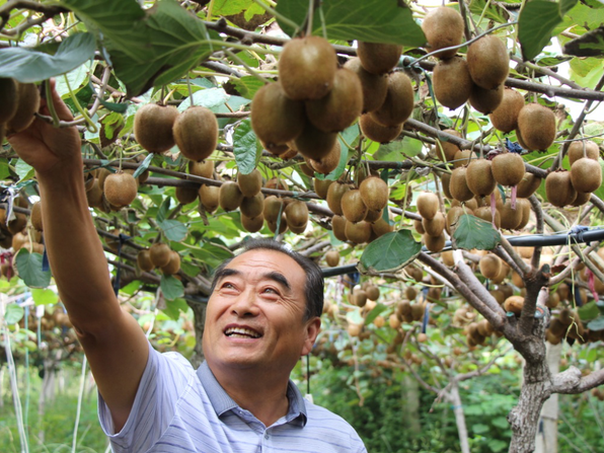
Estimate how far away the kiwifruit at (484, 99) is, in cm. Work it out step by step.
Edges: (469, 99), (502, 99)
Actual size ≈ 4.5 cm
Size in pixels = 502 - 469 = 33 px
Focal length ≈ 660 px
Depth = focal length · actual size / size in pixels = 660 · 4.5 / 33 = 90.0 cm
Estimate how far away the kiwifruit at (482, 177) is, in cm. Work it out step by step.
Edges: (481, 158), (481, 197)
Actual size ≈ 7.4 cm
Size in pixels = 197 - 158 = 39 px
Depth = focal length · actual size / size in pixels = 660 · 7.4 / 39 = 125.2 cm
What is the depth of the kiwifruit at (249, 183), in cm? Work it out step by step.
Edges: (253, 170), (253, 196)
Actual size ≈ 6.8 cm
Size in pixels = 196 - 170 = 26 px
Depth = focal length · actual size / size in pixels = 660 · 6.8 / 26 = 172.6 cm
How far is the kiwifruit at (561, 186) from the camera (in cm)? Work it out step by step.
Edges: (560, 170), (560, 207)
Actual size ≈ 7.7 cm
Size in pixels = 207 - 170 = 37 px
Depth = focal length · actual size / size in pixels = 660 · 7.7 / 37 = 137.4 cm
